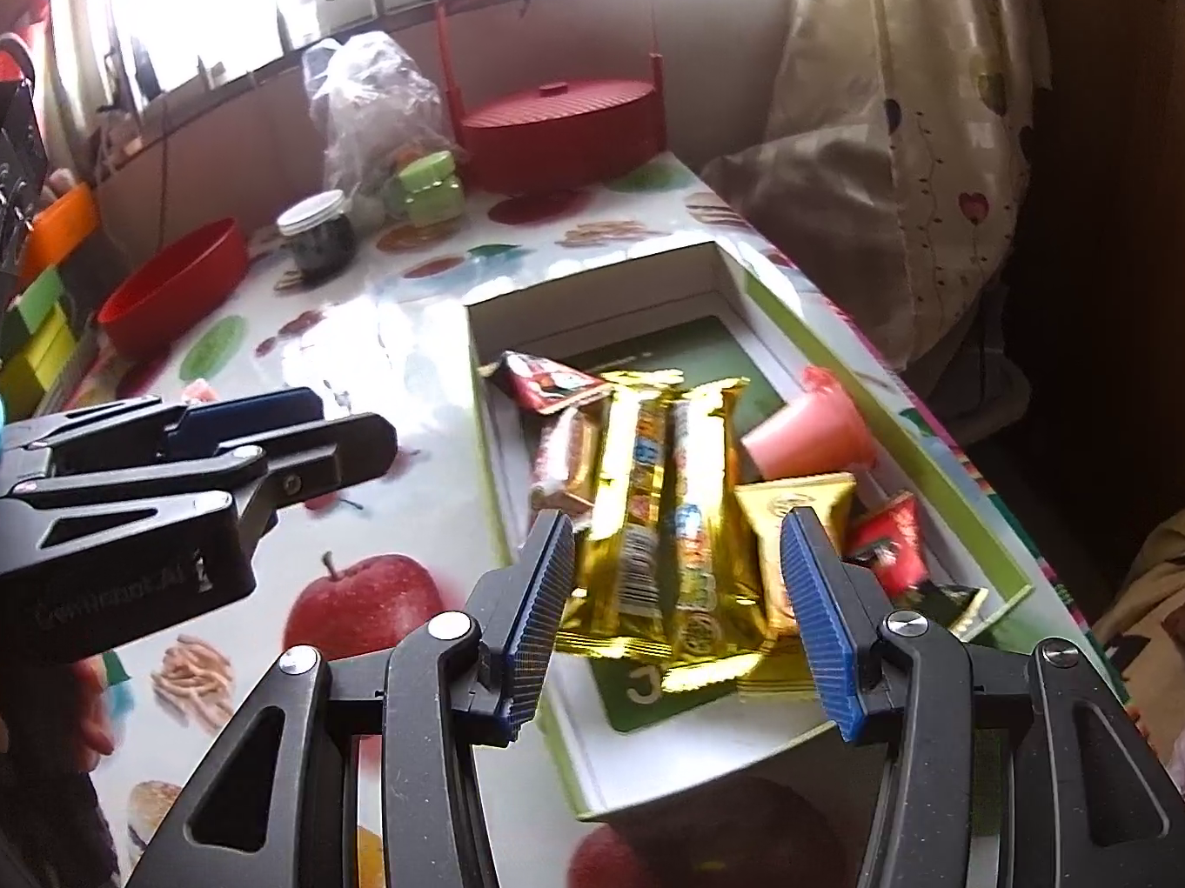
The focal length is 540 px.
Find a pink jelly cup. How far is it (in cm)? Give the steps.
Pixel: (816, 432)
Opposite edges: (758, 466), (855, 407)
Size in pixels = sqrt((855 - 758)^2 + (466 - 407)^2) = 114 px
True size: about 4.2 cm
Distance from the camera = focal length * true size / size in pixels = 540 * 4.2 / 114 = 19.9 cm
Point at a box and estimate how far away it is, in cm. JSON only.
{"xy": [575, 314], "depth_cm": 29.5}
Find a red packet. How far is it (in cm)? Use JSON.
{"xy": [884, 542], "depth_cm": 17.0}
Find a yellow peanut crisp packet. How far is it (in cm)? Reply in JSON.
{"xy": [715, 620], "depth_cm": 15.5}
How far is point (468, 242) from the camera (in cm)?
41.5
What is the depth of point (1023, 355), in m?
0.77
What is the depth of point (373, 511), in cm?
21.6
